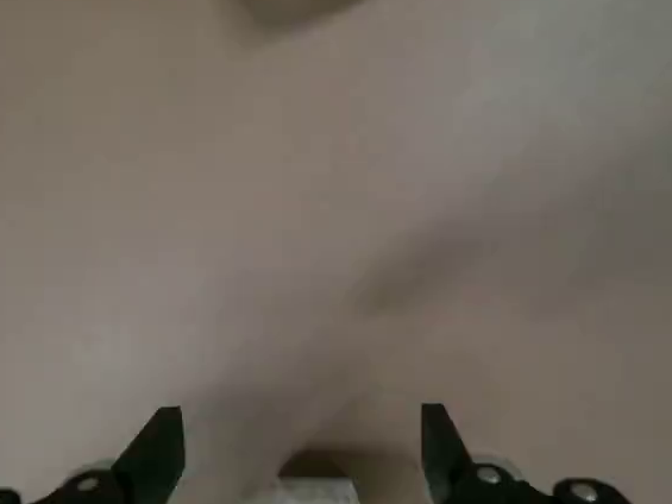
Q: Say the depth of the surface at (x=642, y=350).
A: 9.0 inches.
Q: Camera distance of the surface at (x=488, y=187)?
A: 9.0 inches.
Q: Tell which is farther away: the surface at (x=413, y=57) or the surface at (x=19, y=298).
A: The surface at (x=19, y=298).
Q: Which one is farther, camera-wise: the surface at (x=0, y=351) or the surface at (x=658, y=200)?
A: The surface at (x=0, y=351).
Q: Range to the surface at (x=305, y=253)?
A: 9.7 inches.
